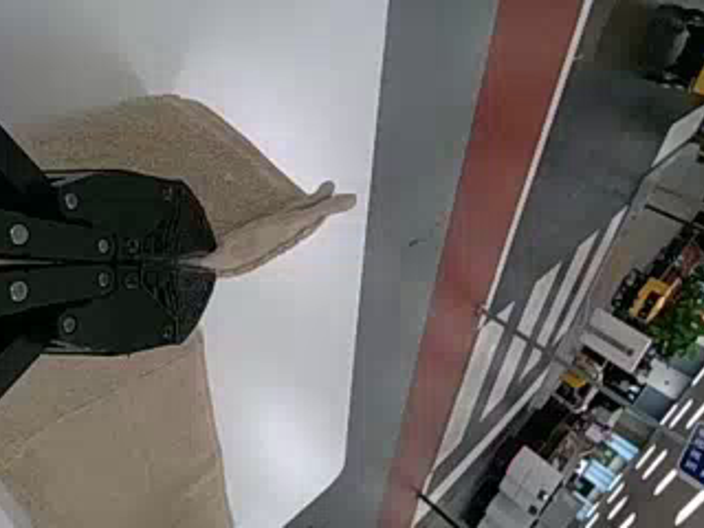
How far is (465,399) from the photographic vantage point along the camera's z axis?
460.8 cm

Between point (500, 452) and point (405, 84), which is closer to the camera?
point (405, 84)

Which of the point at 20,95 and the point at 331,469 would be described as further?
the point at 331,469

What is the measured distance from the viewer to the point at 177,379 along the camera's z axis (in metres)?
0.45

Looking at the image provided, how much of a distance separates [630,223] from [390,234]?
5.21 meters

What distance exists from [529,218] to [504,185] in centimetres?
69.6

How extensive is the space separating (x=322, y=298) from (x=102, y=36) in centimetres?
34.9

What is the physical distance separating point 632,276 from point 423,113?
7.84 metres

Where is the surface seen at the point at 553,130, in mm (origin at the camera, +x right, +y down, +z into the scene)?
(1300, -860, 3004)

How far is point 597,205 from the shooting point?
464.7cm

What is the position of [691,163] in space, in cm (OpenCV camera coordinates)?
(527.9, -155.7, 708.9)

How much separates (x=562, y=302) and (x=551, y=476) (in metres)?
3.50

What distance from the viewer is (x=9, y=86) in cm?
26.4

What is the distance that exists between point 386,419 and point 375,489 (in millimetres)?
1033

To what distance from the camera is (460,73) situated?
2019mm

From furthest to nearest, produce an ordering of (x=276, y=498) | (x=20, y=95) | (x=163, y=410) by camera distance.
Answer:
1. (x=276, y=498)
2. (x=163, y=410)
3. (x=20, y=95)

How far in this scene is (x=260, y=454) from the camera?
640mm

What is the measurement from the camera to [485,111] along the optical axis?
2315 millimetres

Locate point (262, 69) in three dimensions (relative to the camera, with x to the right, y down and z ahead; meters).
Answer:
(-0.067, -0.147, 0.362)

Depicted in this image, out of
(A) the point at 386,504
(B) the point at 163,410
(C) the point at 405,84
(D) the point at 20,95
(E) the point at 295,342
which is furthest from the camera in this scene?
(A) the point at 386,504

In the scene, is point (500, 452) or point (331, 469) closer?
point (331, 469)

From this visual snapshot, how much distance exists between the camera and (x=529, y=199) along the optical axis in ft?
10.73

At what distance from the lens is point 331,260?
21.25 inches
